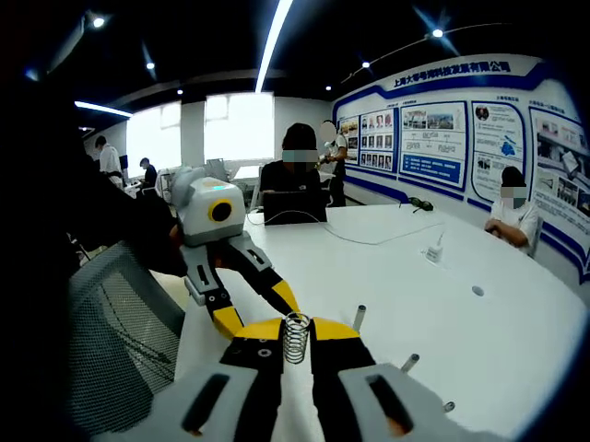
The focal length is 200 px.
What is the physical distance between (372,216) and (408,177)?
2.187 m

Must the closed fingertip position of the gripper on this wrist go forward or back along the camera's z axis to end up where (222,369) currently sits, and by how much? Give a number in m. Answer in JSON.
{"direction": "back", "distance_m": 0.076}

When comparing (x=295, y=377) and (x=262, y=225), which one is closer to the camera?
(x=295, y=377)

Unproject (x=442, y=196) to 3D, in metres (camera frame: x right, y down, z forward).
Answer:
(1.773, -0.383, 1.887)

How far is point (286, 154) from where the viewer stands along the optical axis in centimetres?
103.7

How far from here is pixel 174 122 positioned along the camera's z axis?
11.562 ft

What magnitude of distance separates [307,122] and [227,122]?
1.966 m

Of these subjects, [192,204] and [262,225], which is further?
[262,225]

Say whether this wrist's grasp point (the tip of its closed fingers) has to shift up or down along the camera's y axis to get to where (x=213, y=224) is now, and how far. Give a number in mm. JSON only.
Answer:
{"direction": "up", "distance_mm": 65}

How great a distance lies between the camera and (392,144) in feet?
8.497

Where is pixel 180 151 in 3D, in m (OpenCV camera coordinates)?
(-2.854, -1.855, 3.834)

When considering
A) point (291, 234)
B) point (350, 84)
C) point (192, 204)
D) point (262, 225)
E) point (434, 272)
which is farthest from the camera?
point (350, 84)

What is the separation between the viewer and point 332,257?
0.470 meters

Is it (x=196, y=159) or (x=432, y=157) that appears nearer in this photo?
(x=432, y=157)

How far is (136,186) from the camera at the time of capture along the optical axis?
2.866 meters

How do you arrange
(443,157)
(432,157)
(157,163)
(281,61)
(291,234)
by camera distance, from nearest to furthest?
(291,234) → (443,157) → (432,157) → (281,61) → (157,163)

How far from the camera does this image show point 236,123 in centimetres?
397.1

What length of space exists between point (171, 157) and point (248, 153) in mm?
1956

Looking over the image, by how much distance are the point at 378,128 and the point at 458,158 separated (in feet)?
5.435

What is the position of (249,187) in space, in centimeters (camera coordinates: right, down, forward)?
(-59.6, -49.7, 230.9)

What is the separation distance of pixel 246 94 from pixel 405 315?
16.649 feet

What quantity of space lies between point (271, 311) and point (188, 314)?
0.148 m

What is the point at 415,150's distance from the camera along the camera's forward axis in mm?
2164

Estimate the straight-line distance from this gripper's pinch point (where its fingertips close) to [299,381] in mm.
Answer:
136

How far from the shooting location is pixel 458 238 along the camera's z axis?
547mm

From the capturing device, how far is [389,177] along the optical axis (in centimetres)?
281.3

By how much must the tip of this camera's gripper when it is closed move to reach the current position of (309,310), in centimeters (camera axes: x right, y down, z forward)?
(1.5, 7.7, 17.7)
